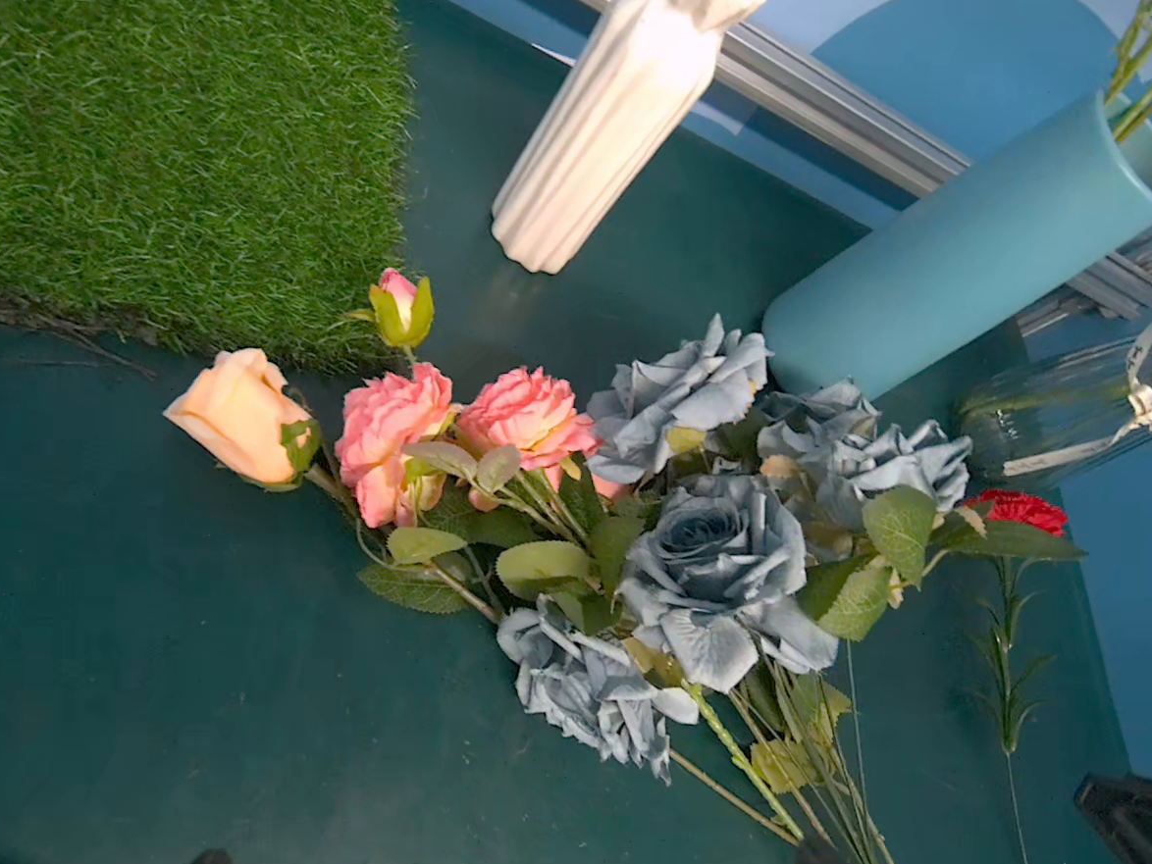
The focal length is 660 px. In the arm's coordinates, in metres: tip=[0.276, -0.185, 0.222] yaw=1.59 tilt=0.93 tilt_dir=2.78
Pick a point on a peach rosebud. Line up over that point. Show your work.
Peach rosebud: at (233, 409)
Where the gripper would land: (284, 787)
Gap right in the image ≈ -0.042 m
Gap up in the image ≈ 0.132 m
Image right, in the arm's axes = (cos(yaw), sin(yaw)) = (cos(1.59), sin(1.59)) = (-0.019, 1.000)
Image up, in the arm's axes = (-sin(yaw), cos(yaw)) = (-1.000, -0.019)
Move = gap right × image right + gap up × image up = -0.042 × (-0.019, 1.000) + 0.132 × (-1.000, -0.019) = (-0.131, -0.045) m
Goal = tip + move = (0.276, -0.185) + (-0.131, -0.045) = (0.145, -0.230) m
Distance to move = √((-0.131)² + (-0.045)²) = 0.139 m
Lined up before moving (within 0.02 m)? 0.139 ≥ 0.02, so no
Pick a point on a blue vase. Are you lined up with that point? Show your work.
Blue vase: at (1030, 217)
Where the gripper would land: (284, 787)
Gap right in the image ≈ 0.311 m
Gap up in the image ≈ 0.252 m
Image right, in the arm's axes = (cos(yaw), sin(yaw)) = (cos(1.59), sin(1.59)) = (-0.019, 1.000)
Image up, in the arm's axes = (-sin(yaw), cos(yaw)) = (-1.000, -0.019)
Move = gap right × image right + gap up × image up = 0.311 × (-0.019, 1.000) + 0.252 × (-1.000, -0.019) = (-0.258, 0.306) m
Goal = tip + move = (0.276, -0.185) + (-0.258, 0.306) = (0.018, 0.121) m
Distance to move = √((-0.258)² + 0.306²) = 0.400 m
Lined up (within 0.02 m)? 0.400 ≥ 0.02, so no
